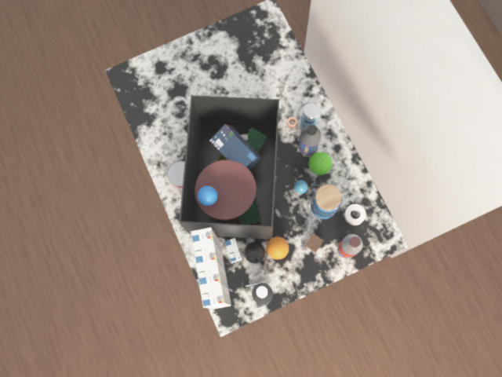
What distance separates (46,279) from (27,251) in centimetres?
17.3

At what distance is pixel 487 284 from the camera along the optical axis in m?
2.508

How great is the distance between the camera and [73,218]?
104.03 inches

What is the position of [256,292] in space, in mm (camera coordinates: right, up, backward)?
(16, -276, -1410)

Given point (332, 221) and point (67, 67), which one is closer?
point (332, 221)

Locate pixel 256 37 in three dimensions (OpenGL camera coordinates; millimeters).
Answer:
(20, 523, -1842)

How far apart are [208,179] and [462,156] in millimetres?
713

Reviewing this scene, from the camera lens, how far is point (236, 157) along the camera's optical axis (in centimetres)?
157.2

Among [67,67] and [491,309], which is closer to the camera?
[491,309]

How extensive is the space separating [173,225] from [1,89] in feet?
5.517

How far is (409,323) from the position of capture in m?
2.476

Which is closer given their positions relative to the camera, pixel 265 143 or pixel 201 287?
pixel 201 287

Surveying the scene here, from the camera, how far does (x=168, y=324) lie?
250.8 cm

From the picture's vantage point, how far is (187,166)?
5.069 feet

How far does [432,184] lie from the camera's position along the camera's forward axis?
1702 millimetres

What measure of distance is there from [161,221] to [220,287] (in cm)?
131.2

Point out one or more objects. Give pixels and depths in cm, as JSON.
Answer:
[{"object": "box", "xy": [233, 250], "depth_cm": 163.7}]

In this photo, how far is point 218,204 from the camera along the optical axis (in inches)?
61.24
